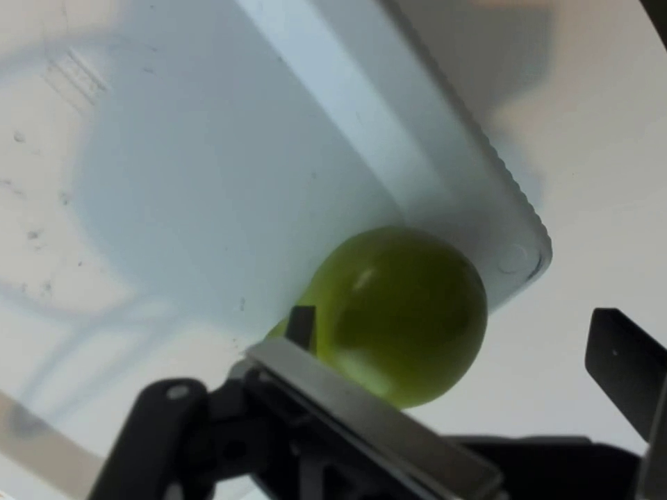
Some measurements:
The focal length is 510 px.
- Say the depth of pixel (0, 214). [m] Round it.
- 0.20 metres
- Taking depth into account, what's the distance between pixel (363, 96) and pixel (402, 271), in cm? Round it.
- 7 centimetres
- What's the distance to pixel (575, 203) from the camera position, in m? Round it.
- 0.36 metres
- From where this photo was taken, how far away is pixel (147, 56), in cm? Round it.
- 18 centimetres
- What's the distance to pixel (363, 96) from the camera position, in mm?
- 187 millimetres
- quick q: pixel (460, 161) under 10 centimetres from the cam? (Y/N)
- N
